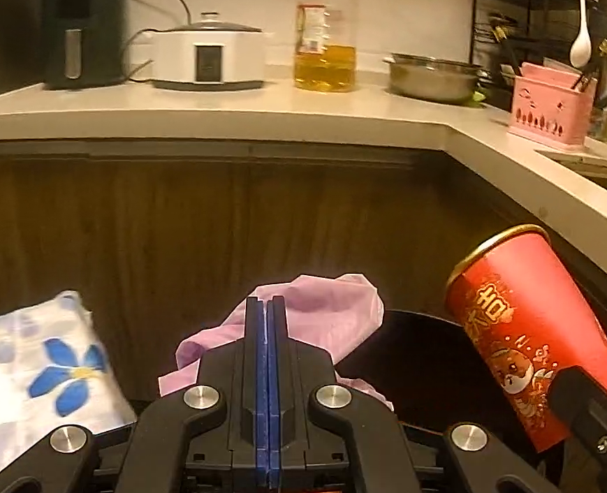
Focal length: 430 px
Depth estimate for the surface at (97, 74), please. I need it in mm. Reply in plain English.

In this image, the depth of the surface at (97, 74) is roughly 884 mm.

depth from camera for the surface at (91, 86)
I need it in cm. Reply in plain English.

The surface at (91, 86) is at a depth of 88.7 cm.

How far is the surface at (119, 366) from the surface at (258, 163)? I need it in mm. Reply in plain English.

The vector from the surface at (119, 366) to the surface at (258, 163) has a length of 571 mm.

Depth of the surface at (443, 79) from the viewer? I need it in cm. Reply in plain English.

The z-distance from the camera to the surface at (443, 79) is 99.5 cm.

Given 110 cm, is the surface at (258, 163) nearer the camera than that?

yes

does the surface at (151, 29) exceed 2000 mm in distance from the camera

no

